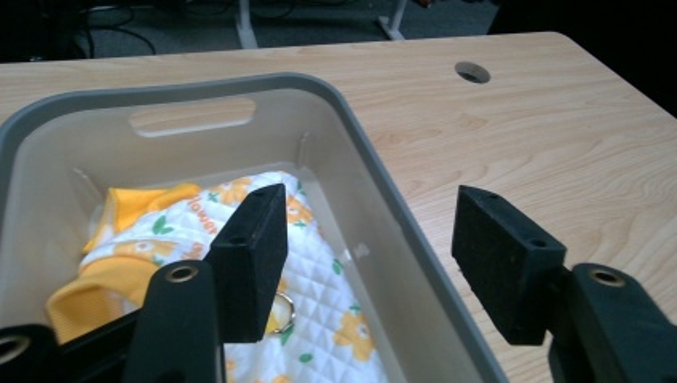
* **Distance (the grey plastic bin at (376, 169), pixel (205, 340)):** 6.6 in.
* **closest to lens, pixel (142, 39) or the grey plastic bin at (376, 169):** The grey plastic bin at (376, 169).
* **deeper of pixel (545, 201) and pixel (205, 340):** Pixel (545, 201).
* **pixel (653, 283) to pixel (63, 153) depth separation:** 3.3 in.
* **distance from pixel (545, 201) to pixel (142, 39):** 63.6 in.
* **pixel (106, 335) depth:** 2.5 in.
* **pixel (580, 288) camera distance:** 2.4 in.
